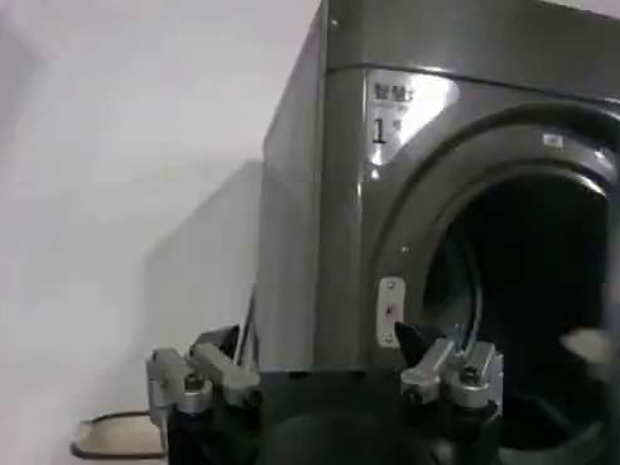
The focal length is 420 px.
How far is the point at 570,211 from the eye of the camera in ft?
2.05

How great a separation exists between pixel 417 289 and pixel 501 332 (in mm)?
251

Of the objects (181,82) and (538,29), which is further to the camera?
(181,82)

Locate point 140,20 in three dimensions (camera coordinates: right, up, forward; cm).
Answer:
(-41.7, 52.0, 101.9)

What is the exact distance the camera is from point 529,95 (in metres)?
0.58

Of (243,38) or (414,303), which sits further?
(243,38)

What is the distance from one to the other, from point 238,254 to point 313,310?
532mm

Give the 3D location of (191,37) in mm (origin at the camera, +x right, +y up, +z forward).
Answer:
(-300, 492, 1049)

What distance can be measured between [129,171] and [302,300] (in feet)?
2.03

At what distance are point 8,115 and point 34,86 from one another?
3.43 inches

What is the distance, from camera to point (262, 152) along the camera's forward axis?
3.417 feet

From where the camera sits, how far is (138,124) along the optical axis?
97.0 centimetres

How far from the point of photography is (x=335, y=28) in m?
0.55

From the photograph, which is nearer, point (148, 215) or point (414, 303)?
point (414, 303)

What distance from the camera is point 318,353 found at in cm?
47.0

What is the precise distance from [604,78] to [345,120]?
405mm

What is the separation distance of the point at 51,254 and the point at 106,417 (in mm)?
358

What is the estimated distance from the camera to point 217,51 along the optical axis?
106.2 centimetres

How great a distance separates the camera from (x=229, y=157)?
1.02 meters

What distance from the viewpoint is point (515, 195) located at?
594 millimetres

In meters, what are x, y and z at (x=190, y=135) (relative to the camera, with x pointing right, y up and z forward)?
(-0.289, 0.232, 1.001)
